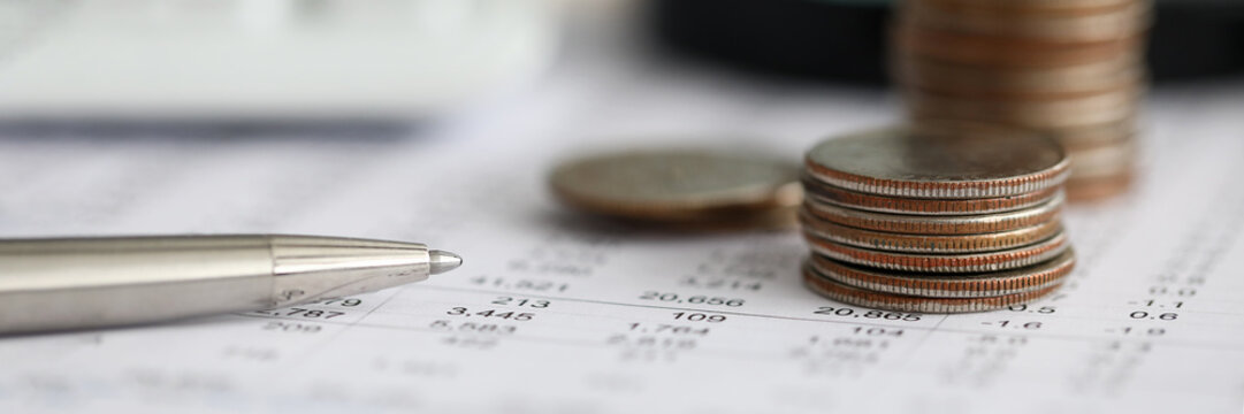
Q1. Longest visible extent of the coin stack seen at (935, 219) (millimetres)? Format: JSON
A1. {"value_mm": 23}

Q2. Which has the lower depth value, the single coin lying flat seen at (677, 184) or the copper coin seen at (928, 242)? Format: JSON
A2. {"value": "copper coin"}

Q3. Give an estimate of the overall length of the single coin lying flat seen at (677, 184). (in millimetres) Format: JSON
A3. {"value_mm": 26}

